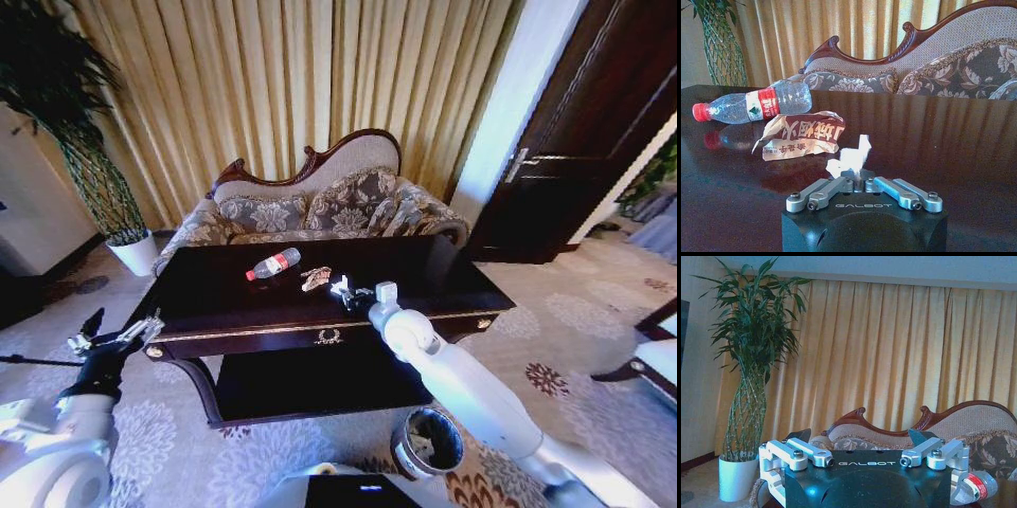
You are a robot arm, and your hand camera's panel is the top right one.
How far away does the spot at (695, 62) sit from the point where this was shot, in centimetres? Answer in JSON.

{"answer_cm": 238.9}

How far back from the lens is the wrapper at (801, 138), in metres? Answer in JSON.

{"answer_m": 0.276}

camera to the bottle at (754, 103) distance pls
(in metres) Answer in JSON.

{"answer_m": 0.365}

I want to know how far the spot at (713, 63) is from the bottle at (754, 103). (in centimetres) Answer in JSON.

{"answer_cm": 186.5}

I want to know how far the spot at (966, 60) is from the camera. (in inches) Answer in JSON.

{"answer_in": 47.6}

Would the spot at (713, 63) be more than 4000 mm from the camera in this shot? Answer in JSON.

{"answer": false}

